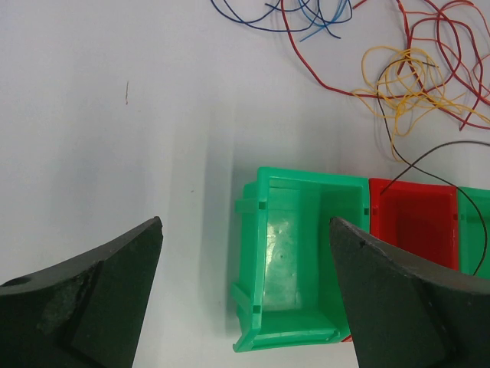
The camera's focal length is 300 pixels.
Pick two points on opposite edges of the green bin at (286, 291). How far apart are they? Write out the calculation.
Real size ≈ 17.4 cm
Opposite edges: (296, 344), (304, 172)
Apparent size = sqrt((304 - 296)^2 + (344 - 172)^2) = 172 px
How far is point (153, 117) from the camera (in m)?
0.318
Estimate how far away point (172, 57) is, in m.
0.329
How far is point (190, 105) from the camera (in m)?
0.331
